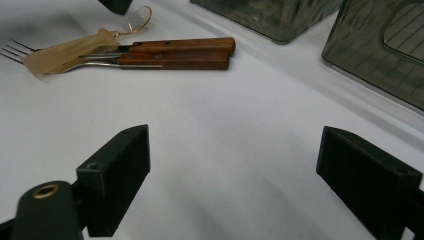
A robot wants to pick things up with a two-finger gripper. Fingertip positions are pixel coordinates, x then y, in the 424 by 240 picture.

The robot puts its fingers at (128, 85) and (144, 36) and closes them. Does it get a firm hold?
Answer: Yes

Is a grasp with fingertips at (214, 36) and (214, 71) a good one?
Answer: No

